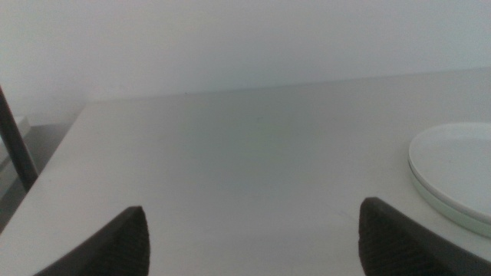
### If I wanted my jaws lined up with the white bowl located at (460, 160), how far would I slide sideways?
25.6 centimetres right, roughly.

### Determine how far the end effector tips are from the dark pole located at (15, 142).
It's 38.1 centimetres.

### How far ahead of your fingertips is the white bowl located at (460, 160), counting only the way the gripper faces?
28.3 centimetres ahead.

